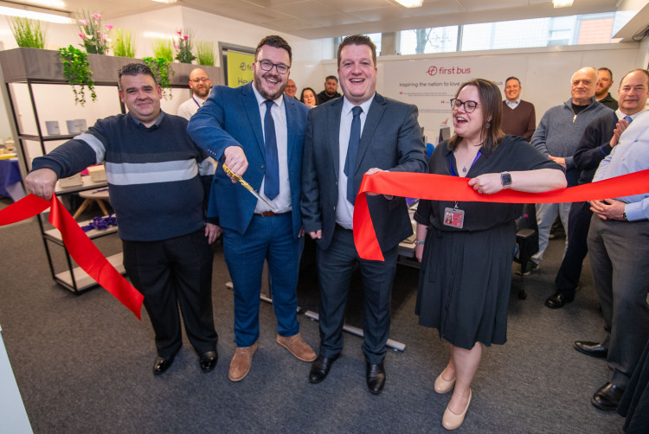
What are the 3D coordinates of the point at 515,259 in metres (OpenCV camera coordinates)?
(1.70, 0.38, 3.21)

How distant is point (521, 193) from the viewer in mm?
1523

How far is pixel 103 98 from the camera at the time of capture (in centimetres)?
636

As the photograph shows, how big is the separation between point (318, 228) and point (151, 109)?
1.11 m

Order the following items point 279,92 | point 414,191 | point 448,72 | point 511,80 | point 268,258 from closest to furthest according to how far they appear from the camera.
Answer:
point 414,191 → point 279,92 → point 268,258 → point 511,80 → point 448,72

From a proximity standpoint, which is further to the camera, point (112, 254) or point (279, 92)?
point (112, 254)

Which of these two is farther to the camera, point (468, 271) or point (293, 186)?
point (293, 186)

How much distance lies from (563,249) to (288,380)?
387cm

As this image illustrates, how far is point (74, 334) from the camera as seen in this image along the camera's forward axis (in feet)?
9.03

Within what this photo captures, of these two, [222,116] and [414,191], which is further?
[222,116]

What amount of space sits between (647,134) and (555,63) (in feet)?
16.9

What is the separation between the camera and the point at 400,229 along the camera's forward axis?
1.99 m

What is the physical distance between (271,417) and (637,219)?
2.22 metres

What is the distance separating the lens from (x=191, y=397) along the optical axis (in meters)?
2.13

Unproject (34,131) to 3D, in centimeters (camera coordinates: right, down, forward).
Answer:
(-512, -150, 636)

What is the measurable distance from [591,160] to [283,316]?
2.56 m

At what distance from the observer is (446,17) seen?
625 cm

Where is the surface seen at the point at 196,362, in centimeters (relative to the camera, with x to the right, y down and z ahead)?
(-86, 98, 243)

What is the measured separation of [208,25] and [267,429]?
605cm

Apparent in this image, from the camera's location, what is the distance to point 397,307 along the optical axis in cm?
311

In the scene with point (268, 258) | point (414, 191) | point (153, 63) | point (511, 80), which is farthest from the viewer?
point (511, 80)

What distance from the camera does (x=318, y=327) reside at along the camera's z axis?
2830 mm

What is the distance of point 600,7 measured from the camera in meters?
5.36
